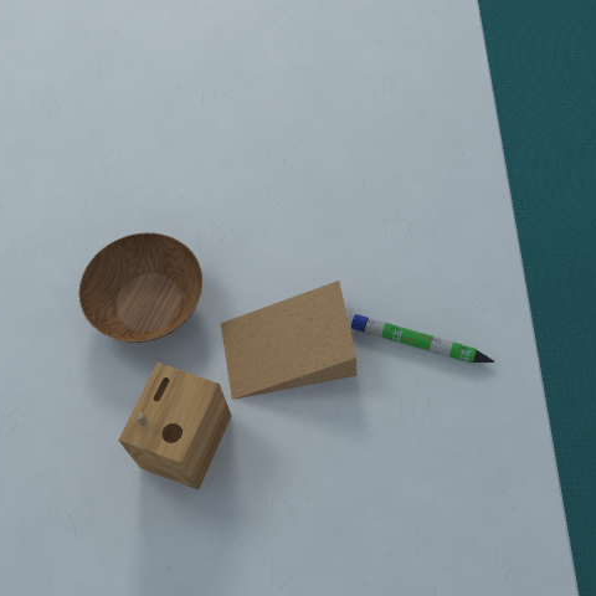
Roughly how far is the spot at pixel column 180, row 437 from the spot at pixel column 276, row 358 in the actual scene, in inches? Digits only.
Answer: 4.7
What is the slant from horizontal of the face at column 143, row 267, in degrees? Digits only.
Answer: 43
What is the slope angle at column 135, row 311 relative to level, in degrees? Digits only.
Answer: 0
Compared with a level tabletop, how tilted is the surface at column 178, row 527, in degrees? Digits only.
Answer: 0
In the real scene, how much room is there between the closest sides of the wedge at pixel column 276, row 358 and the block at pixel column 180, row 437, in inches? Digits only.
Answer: 0.5
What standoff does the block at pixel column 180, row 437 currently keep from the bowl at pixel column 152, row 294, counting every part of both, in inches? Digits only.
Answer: 1.6
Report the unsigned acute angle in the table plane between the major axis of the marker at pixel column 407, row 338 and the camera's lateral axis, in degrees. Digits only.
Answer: 20
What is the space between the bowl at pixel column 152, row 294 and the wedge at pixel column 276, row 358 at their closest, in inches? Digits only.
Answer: 1.3
